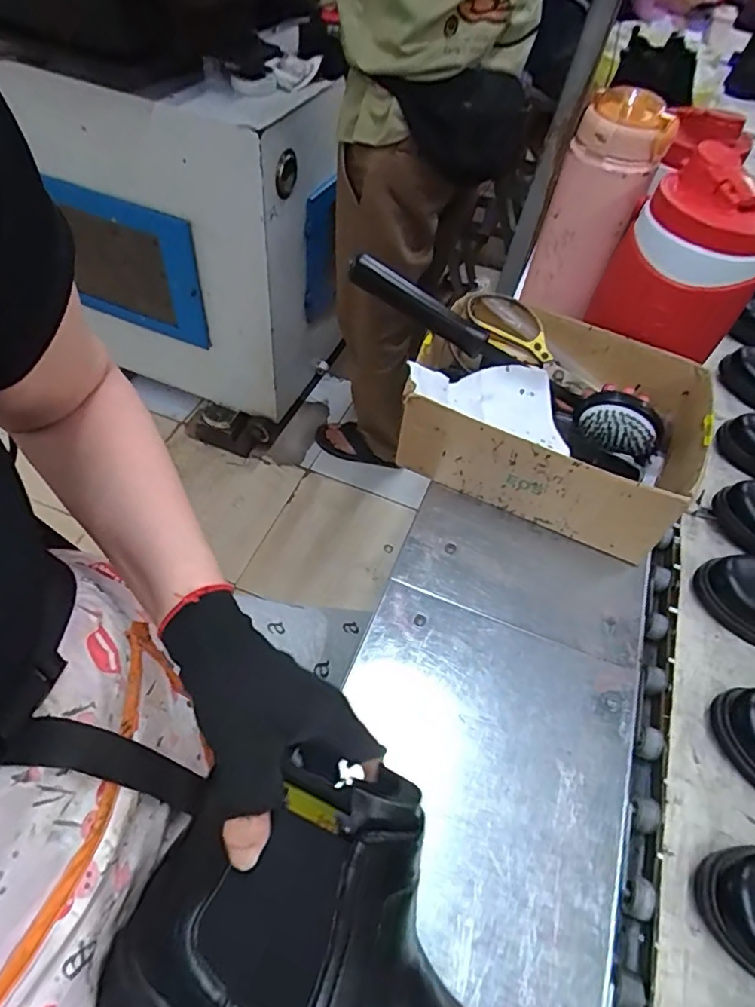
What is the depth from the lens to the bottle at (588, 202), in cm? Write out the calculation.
Edges: (645, 91), (539, 310)
True size across the view ≈ 27.6 cm
Apparent size = √((645 − 539)² + (310 − 91)²) = 243 px
Focal length ≈ 560 px
Distance = focal length × true size / apparent size = 560 × 27.6 / 243 = 63.6 cm
